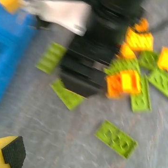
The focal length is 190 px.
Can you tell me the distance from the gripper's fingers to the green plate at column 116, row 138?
0.219m
